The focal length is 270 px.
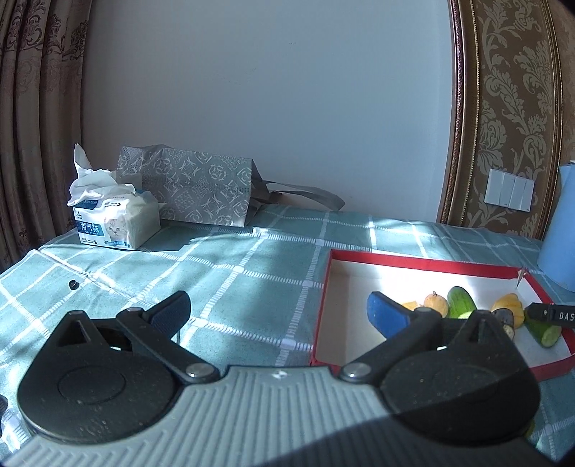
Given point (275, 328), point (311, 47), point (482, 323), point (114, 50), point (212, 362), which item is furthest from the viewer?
point (114, 50)

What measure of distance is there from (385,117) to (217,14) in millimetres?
570

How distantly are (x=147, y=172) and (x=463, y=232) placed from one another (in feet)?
2.168

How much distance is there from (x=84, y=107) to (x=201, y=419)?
3.923ft

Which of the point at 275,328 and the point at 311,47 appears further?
the point at 311,47

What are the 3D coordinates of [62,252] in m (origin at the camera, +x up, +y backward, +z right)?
(-0.041, -0.344, -0.368)

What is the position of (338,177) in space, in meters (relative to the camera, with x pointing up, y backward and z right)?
(0.133, -0.684, 0.155)

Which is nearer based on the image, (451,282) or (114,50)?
(451,282)

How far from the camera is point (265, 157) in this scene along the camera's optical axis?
71.3cm

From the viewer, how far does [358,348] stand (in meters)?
0.219

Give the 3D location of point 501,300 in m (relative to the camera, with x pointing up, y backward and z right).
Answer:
(-0.087, -0.231, 0.267)

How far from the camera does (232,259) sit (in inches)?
14.27

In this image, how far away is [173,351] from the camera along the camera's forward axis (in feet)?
0.224

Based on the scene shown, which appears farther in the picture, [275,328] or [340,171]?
[340,171]

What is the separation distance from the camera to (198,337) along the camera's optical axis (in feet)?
0.754

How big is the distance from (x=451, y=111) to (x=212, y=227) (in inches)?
23.03

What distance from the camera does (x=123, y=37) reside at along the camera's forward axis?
2.159 ft

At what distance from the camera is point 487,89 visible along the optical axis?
0.437 meters

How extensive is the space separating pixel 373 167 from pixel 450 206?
224mm

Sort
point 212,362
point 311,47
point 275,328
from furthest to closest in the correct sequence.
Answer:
1. point 311,47
2. point 275,328
3. point 212,362

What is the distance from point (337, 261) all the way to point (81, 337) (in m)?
0.302

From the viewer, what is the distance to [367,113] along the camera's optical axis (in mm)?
606

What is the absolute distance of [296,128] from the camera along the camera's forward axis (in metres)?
0.666
